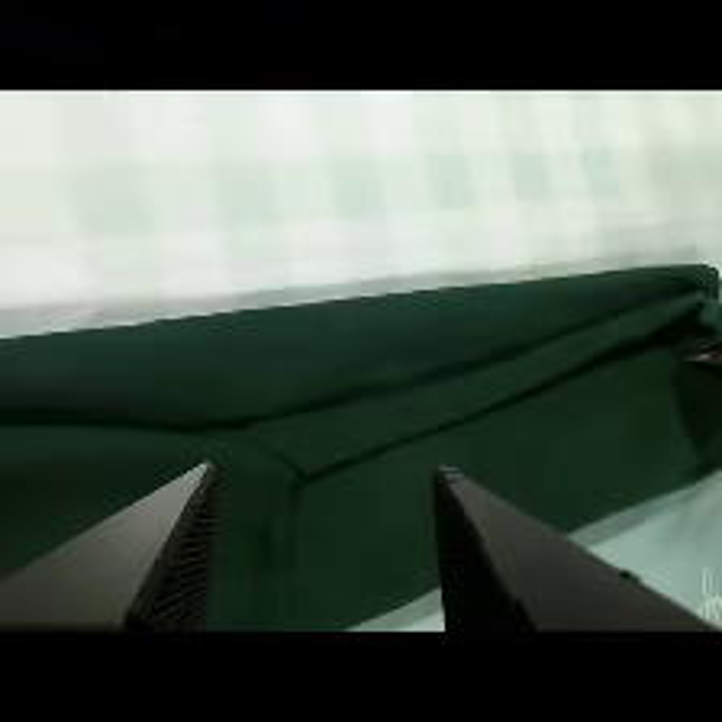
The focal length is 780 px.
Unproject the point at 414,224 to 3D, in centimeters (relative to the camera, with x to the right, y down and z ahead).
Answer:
(5.1, -9.9, 51.0)

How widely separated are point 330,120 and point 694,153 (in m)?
0.368

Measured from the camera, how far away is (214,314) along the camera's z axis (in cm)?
41.3

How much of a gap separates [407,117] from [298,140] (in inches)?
3.55

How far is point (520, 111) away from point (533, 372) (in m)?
0.212

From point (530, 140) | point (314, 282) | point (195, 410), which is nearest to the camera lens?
point (195, 410)

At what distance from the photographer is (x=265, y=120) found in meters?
0.466

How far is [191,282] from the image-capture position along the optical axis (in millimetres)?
426

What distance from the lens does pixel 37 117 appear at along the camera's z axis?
398 millimetres

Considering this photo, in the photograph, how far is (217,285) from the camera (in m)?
0.434

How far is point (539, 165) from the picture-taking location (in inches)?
22.74

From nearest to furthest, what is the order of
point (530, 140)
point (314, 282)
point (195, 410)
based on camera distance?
point (195, 410) → point (314, 282) → point (530, 140)

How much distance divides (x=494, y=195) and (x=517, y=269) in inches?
2.18

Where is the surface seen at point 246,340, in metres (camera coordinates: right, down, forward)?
(-0.047, -0.018, 0.406)

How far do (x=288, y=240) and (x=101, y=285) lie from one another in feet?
0.379

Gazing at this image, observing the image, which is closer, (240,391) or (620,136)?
(240,391)

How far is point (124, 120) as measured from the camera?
0.422 metres

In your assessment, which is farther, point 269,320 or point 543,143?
point 543,143

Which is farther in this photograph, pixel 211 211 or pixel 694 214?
pixel 694 214

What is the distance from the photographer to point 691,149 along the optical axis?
673 mm

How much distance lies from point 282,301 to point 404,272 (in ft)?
0.302

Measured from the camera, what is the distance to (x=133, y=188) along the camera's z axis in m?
0.419

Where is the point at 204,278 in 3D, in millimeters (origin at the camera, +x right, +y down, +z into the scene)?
(-73, -53, 430)
